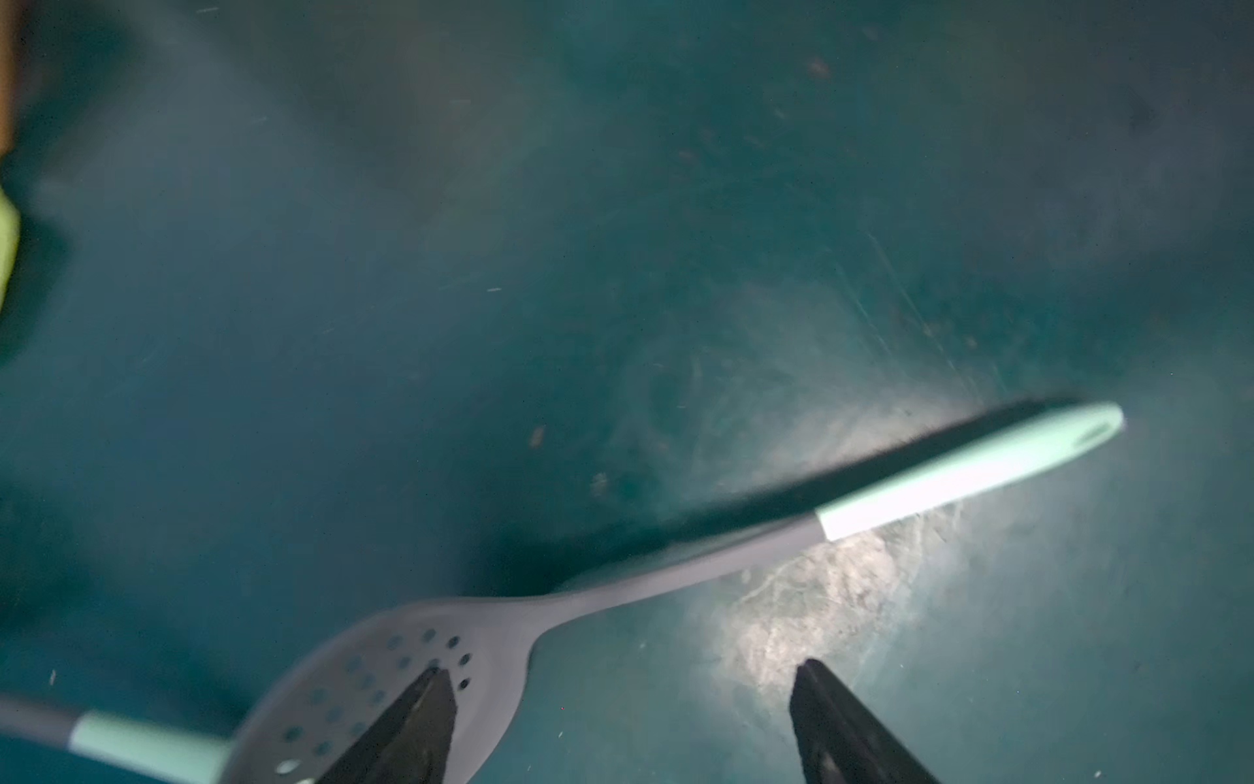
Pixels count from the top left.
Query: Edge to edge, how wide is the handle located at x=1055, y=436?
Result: 1.7 cm
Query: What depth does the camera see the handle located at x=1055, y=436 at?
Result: 16.2 cm
